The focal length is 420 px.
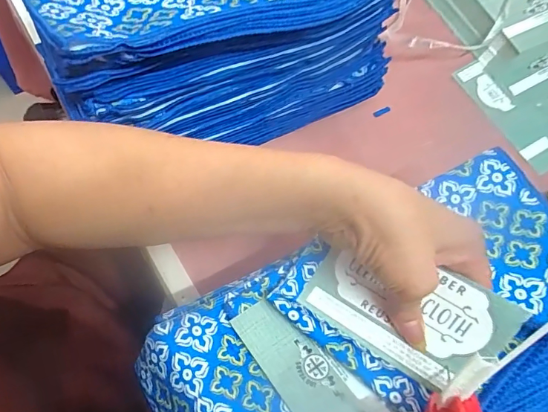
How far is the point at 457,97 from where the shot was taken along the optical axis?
0.556 m

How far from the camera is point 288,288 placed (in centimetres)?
30.9

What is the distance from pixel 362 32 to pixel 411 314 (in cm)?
28.1

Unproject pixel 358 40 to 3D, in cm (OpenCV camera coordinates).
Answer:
(7.5, -15.6, 44.9)

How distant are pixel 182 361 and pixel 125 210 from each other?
0.368 feet

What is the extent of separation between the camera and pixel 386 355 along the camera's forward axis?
298 mm

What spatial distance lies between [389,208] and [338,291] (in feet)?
0.301

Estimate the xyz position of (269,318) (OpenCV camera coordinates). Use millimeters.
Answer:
(-5, 83, 302)

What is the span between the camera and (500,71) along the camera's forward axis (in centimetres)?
56.7

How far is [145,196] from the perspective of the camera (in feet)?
0.787

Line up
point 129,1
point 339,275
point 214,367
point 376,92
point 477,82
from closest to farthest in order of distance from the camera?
point 214,367, point 339,275, point 129,1, point 376,92, point 477,82

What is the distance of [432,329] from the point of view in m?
0.296

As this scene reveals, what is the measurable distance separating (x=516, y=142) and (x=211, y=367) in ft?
1.458

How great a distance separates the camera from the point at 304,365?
0.950ft

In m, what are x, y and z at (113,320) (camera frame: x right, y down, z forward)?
(-0.180, 0.129, 0.436)

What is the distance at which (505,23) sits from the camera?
55.9 cm

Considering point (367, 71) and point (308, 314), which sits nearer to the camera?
point (308, 314)

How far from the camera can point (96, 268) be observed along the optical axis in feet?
1.568

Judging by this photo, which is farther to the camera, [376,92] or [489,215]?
[376,92]

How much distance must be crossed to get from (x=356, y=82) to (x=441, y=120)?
126 mm

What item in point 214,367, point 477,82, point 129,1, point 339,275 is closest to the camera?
point 214,367

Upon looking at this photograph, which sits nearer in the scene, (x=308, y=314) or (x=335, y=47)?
(x=308, y=314)

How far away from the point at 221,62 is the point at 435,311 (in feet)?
0.845
